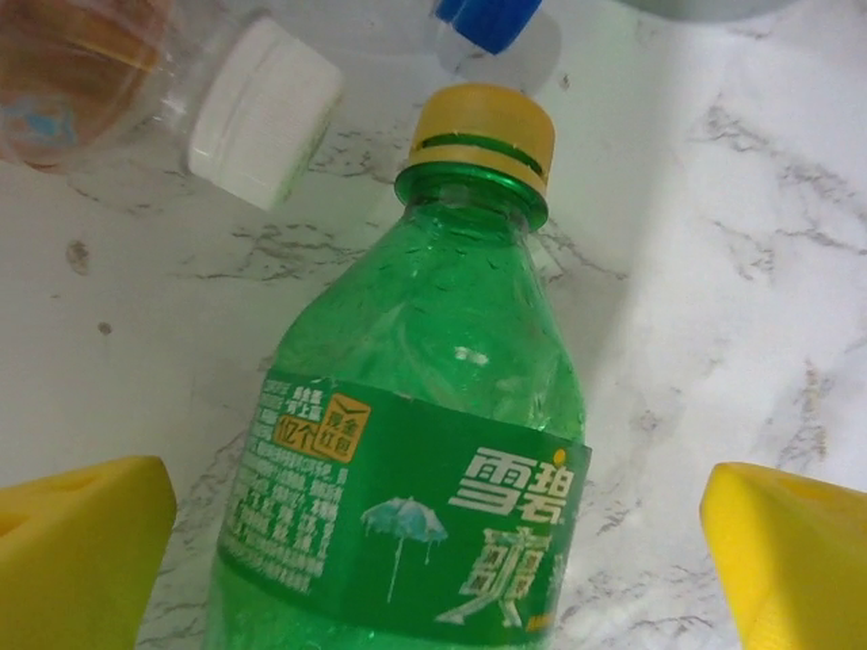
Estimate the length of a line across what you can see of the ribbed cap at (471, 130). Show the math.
True span ≈ 2.7 cm
Edge pixels: (421, 119), (553, 148)
Span in pixels = sqrt((553 - 421)^2 + (148 - 119)^2) = 135 px
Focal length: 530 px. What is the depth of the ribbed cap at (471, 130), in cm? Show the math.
Depth = focal length * true span / span in pixels = 530 * 2.7 / 135 = 10.6 cm
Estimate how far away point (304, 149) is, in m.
0.09
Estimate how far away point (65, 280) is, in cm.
11.0
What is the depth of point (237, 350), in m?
0.12
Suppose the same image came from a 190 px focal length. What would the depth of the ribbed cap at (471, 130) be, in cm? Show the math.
Depth = focal length * true span / span in pixels = 190 * 2.7 / 135 = 3.8 cm
